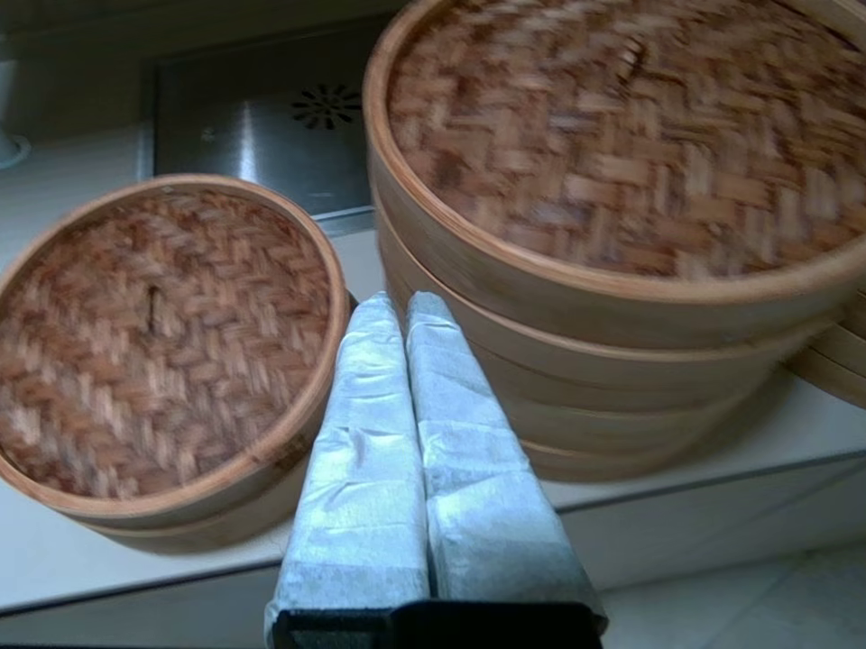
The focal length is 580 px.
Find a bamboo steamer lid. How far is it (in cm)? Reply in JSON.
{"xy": [158, 332], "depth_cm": 40.3}
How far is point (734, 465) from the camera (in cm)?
40.0
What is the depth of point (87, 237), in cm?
45.0
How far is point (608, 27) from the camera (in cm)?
31.6
